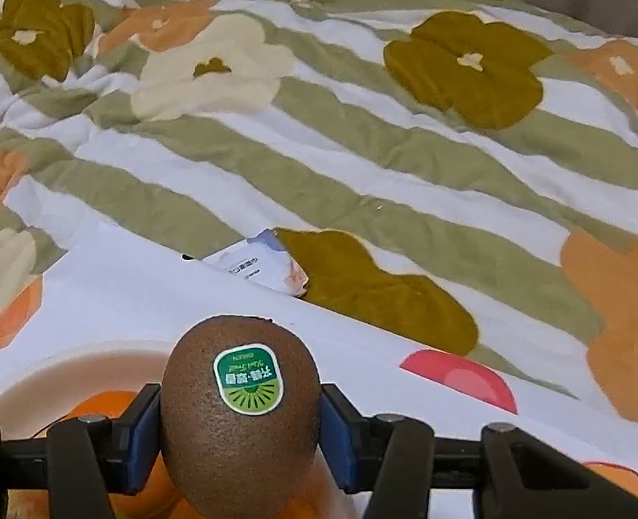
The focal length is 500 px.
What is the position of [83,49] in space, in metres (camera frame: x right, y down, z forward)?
(-0.425, -0.398, 0.825)

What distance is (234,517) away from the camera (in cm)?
11.8

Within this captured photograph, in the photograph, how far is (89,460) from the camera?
2.96 inches

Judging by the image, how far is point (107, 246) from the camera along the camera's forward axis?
320 millimetres

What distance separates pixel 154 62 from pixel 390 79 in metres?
0.39

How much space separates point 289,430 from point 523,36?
2.612 ft

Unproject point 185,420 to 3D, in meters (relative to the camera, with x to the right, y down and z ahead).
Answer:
(-0.031, 0.039, 0.116)

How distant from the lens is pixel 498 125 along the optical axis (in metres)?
0.66

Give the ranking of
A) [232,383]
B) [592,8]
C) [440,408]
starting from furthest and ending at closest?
[592,8], [440,408], [232,383]

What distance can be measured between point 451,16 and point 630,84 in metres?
0.34

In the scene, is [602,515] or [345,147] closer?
[602,515]

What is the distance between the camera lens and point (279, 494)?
0.12 m

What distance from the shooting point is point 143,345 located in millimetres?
227

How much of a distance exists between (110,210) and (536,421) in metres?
0.53

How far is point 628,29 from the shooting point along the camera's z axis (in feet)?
2.98

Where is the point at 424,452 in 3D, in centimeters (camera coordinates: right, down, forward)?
(1.9, 3.3, 8.5)

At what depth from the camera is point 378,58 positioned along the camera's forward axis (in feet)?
2.49

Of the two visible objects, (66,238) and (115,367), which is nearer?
(115,367)

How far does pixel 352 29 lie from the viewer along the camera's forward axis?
80.6cm

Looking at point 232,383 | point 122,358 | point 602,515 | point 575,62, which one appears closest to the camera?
point 602,515

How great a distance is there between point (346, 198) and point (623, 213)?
0.35 meters

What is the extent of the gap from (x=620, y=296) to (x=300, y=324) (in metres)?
0.40
